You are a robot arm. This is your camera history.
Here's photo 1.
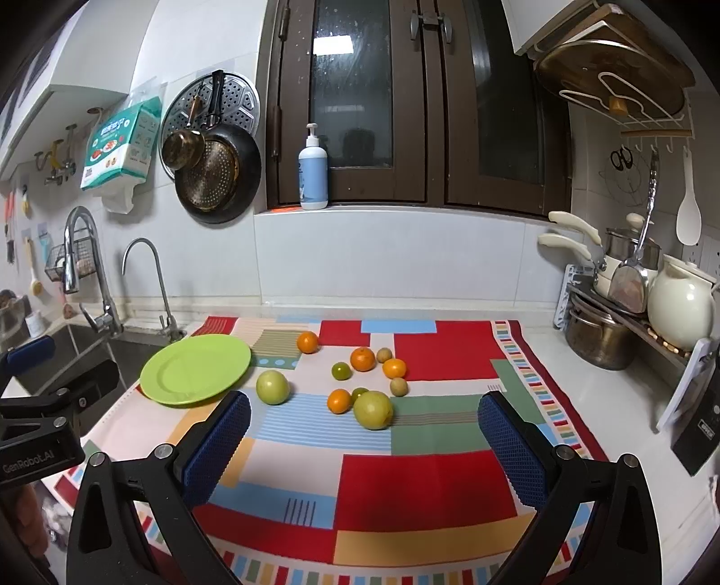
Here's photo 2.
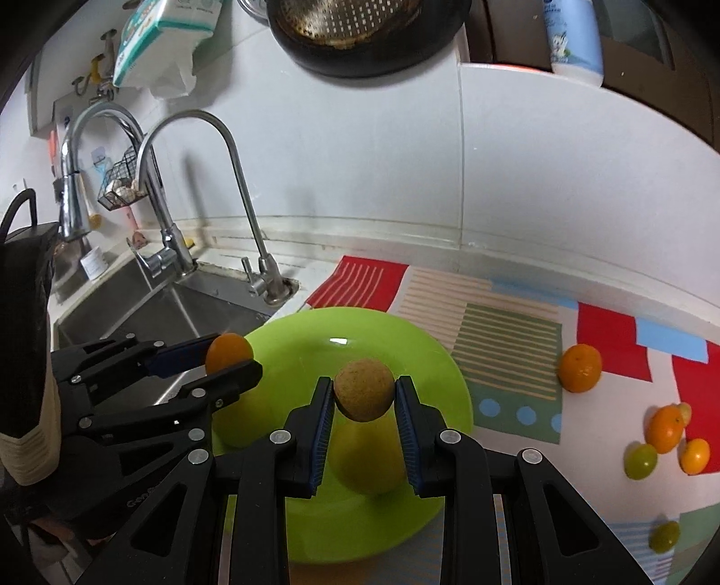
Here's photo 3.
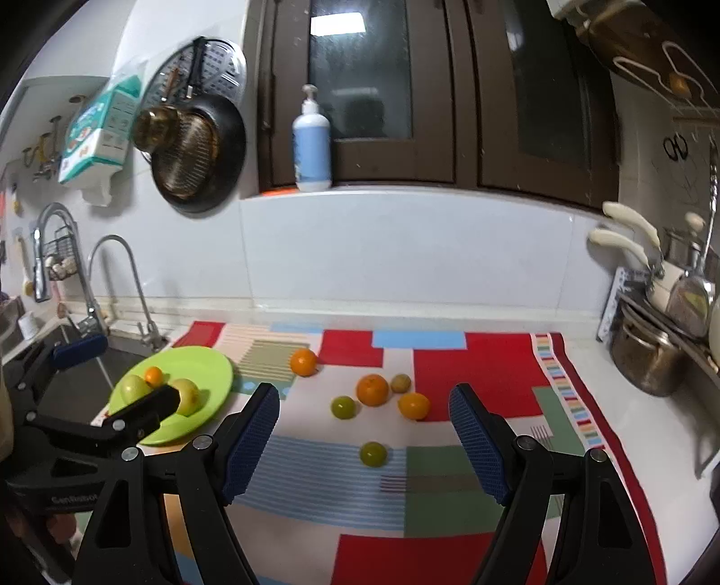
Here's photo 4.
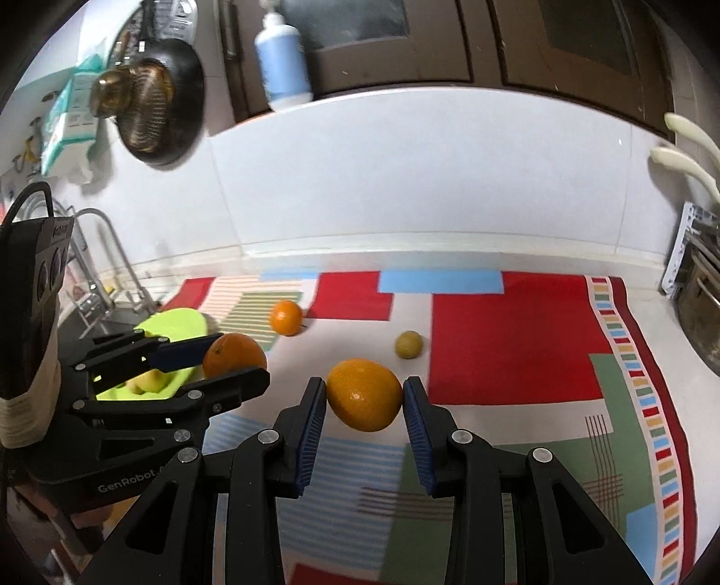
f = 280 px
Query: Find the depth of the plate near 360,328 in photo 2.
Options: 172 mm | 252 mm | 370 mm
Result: 252 mm
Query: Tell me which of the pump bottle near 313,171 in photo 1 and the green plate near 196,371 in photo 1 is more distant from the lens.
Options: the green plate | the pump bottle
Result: the pump bottle
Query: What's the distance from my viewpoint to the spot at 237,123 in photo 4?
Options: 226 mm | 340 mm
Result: 340 mm
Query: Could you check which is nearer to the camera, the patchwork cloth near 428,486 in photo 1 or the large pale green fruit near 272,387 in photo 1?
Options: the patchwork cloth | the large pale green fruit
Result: the patchwork cloth
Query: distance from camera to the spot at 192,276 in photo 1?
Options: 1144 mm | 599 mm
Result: 599 mm
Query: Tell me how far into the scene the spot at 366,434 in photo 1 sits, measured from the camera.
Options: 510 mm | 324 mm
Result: 324 mm
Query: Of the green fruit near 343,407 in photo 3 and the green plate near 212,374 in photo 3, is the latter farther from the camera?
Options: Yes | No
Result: Yes
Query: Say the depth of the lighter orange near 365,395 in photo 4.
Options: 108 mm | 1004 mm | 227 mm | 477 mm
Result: 108 mm
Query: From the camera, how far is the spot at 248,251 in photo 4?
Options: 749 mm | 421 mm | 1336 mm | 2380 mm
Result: 421 mm
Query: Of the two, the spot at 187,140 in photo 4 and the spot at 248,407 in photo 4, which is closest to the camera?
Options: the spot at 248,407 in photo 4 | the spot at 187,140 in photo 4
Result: the spot at 248,407 in photo 4
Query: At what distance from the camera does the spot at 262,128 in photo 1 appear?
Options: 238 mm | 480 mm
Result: 480 mm
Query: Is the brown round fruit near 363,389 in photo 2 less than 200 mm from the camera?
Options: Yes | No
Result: Yes
